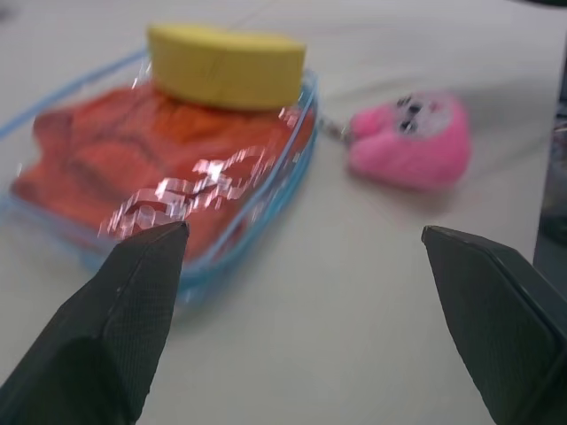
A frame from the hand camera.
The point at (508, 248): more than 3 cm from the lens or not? Yes
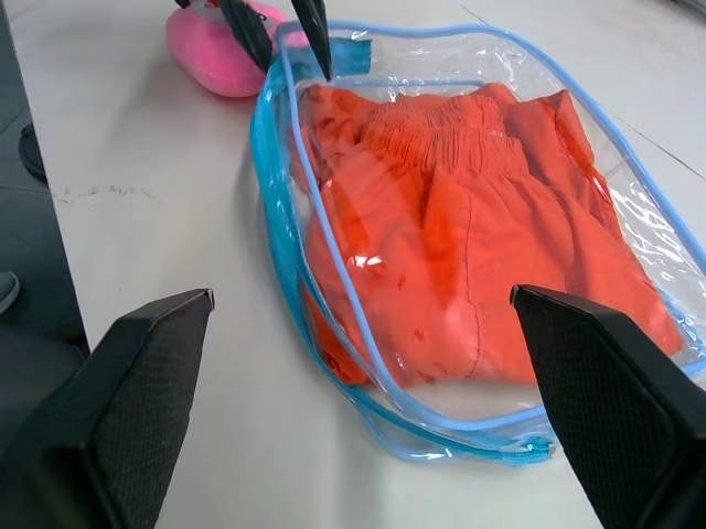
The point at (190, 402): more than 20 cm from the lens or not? No
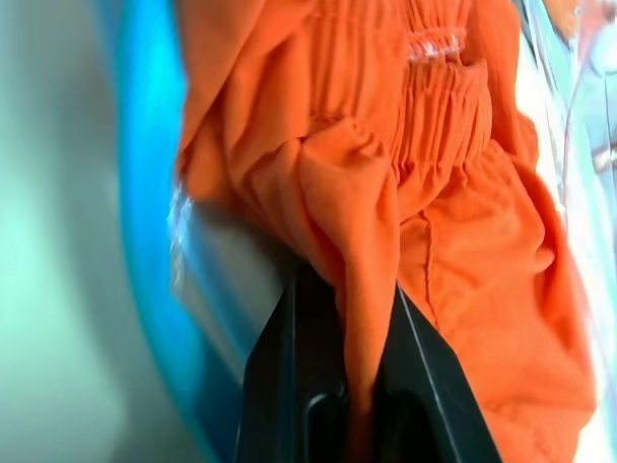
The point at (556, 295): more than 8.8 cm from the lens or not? Yes
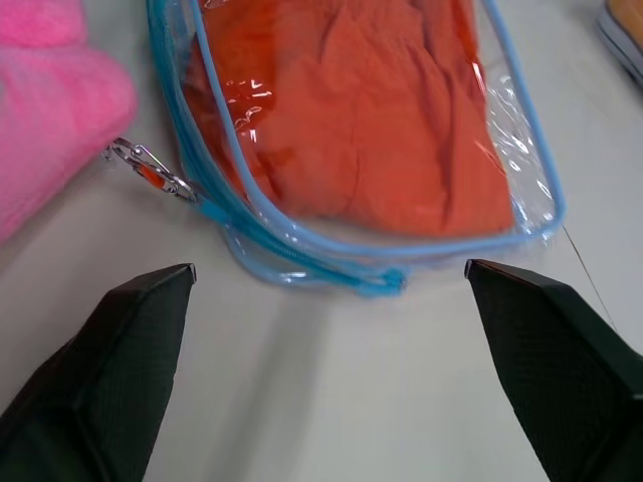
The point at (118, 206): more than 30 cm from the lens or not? No
